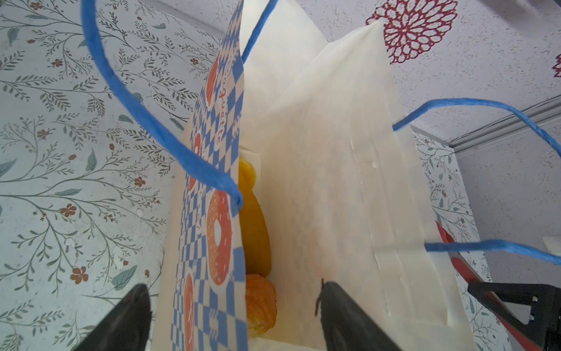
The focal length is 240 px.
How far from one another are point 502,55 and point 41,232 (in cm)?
89.4

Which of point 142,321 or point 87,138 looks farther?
point 87,138

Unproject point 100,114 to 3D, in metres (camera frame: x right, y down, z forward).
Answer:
(-0.272, -0.086, 0.318)

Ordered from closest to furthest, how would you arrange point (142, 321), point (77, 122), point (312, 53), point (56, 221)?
point (142, 321) < point (312, 53) < point (56, 221) < point (77, 122)

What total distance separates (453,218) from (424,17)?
1.525 feet

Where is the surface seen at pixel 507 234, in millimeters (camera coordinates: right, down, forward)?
(582, 139, 763)

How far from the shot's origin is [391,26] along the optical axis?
0.537 metres

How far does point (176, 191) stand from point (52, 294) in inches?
6.89

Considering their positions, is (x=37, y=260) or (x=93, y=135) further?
(x=93, y=135)

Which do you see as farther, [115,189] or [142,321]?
[115,189]

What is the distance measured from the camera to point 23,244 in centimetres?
23.6

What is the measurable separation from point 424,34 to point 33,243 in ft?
2.480

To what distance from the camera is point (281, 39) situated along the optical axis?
0.217 metres

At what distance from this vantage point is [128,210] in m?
0.305

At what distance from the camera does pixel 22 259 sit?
0.232 metres

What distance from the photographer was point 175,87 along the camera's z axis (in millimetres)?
399

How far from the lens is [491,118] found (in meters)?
0.785

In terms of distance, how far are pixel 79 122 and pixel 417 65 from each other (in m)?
0.715

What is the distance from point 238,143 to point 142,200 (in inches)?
11.12

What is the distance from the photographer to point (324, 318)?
101 mm

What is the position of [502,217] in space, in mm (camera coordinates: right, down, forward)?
(585, 101, 777)

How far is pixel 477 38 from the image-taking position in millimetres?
568

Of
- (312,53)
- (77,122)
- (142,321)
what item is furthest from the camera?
(77,122)
